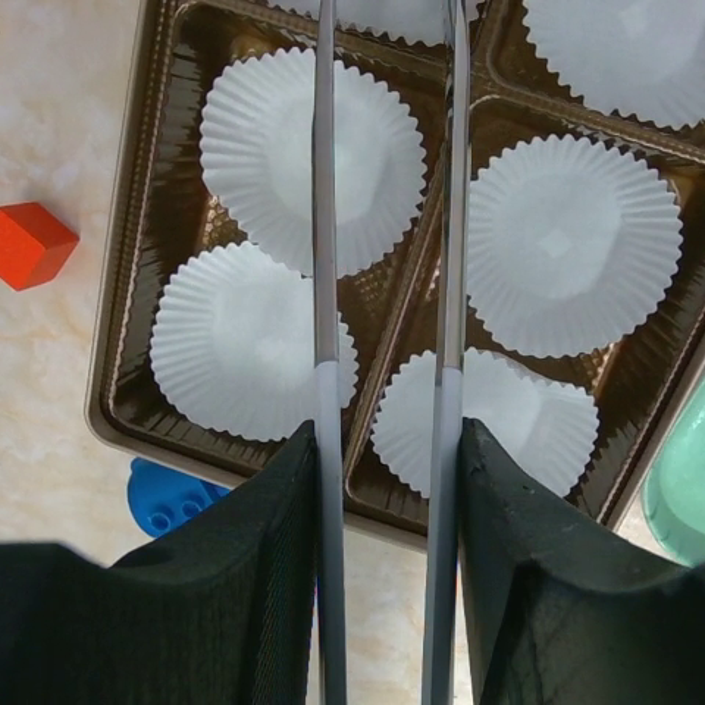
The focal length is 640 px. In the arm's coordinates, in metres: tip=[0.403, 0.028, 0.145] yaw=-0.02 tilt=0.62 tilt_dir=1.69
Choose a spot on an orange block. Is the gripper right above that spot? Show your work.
Orange block: at (25, 243)
Going straight down, the gripper lands at: (417, 341)
Error right in the picture: about -0.158 m
Error up in the picture: about 0.035 m
Picture right, in the arm's axes = (cos(yaw), sin(yaw)) = (cos(-0.02), sin(-0.02)) = (1.000, -0.020)
Picture up, in the arm's axes = (-sin(yaw), cos(yaw)) = (0.020, 1.000)
Move = error right * picture right + error up * picture up = -0.158 * (1.000, -0.020) + 0.035 * (0.020, 1.000) = (-0.157, 0.038) m
Target = tip + move = (0.403, 0.028) + (-0.157, 0.038) = (0.246, 0.066) m
Length of the move = sqrt((-0.157)^2 + 0.038^2) = 0.162 m
Lined up (within 0.02 m)? 0.162 >= 0.02, so no
